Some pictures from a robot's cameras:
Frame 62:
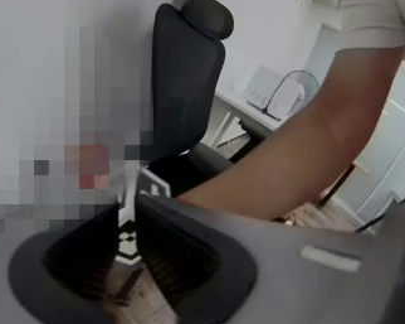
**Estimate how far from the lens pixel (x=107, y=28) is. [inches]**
Roughly 15.5in

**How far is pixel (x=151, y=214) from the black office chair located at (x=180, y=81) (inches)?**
Roughly 23.7in

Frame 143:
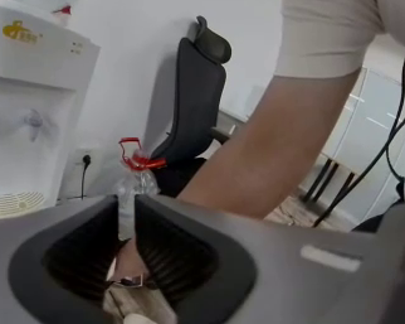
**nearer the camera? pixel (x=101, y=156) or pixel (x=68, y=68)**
Pixel (x=68, y=68)

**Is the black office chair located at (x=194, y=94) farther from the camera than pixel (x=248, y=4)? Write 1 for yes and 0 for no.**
0

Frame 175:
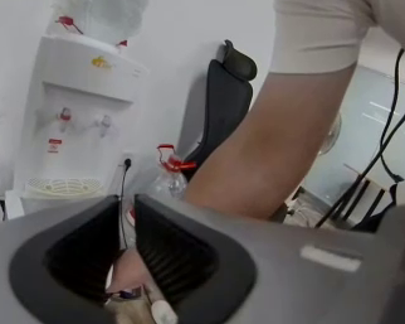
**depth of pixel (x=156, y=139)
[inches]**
Roughly 39.5in

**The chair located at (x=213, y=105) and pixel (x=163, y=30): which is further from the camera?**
The chair located at (x=213, y=105)

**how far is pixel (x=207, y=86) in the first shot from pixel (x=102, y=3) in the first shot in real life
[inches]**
Roughly 21.8in

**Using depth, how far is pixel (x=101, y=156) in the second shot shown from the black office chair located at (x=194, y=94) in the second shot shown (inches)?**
Roughly 20.7in

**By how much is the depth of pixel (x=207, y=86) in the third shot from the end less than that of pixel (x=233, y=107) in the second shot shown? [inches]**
35.7in

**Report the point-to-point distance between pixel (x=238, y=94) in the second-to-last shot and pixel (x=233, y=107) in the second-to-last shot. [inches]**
Roughly 4.7in

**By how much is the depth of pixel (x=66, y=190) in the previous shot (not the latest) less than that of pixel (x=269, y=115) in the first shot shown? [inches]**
18.2in

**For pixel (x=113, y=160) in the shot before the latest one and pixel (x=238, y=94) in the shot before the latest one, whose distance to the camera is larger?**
Pixel (x=238, y=94) in the shot before the latest one

